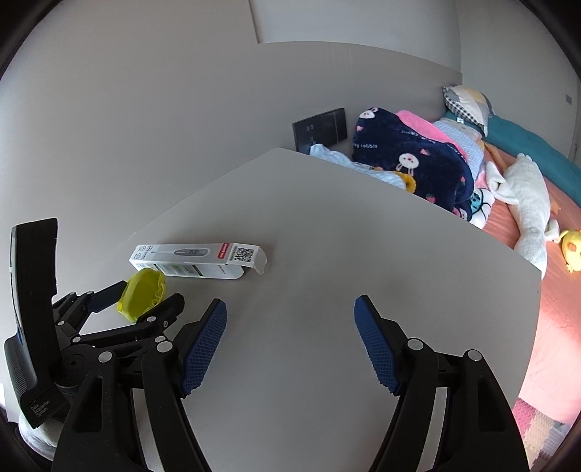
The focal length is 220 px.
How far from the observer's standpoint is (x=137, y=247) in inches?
9.05

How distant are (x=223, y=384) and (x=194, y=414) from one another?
0.127 ft

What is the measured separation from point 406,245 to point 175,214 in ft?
1.037

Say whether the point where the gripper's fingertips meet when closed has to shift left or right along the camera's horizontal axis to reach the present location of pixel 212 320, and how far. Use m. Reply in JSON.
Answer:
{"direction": "left", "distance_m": 0.037}

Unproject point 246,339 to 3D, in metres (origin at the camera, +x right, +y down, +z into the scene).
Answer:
(-0.036, 0.077, 0.167)

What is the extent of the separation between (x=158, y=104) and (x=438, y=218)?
40.0 centimetres

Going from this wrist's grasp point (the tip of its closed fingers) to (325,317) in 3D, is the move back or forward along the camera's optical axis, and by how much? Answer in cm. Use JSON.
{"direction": "forward", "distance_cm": 4.2}

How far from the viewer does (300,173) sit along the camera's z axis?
1.084ft

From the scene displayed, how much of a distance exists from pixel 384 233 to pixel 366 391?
0.157m

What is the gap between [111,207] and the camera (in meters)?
0.254

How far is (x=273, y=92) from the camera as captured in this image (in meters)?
0.342

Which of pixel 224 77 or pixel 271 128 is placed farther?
pixel 271 128

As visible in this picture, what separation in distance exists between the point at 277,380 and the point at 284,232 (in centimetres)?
15.3

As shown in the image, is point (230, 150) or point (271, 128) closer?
point (230, 150)

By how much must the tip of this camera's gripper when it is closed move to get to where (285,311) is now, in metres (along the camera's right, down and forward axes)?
(-0.006, 0.020, 0.051)

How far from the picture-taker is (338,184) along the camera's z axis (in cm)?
29.5

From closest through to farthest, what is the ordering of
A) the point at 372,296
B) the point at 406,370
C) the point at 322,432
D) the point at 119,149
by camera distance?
1. the point at 406,370
2. the point at 322,432
3. the point at 372,296
4. the point at 119,149

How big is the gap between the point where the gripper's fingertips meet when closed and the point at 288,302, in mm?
58

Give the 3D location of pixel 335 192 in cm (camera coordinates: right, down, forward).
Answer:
(5.9, -6.7, 28.2)

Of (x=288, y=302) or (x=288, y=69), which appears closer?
(x=288, y=302)

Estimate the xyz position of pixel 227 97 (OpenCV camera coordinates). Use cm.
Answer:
(-10.3, -23.8, 29.5)

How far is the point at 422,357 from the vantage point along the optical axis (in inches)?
2.57

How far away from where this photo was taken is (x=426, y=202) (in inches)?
9.65

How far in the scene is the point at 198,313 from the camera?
0.189 meters

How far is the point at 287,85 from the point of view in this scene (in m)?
0.351

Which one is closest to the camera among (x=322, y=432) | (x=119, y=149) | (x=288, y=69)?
(x=322, y=432)

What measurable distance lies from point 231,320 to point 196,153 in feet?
0.884
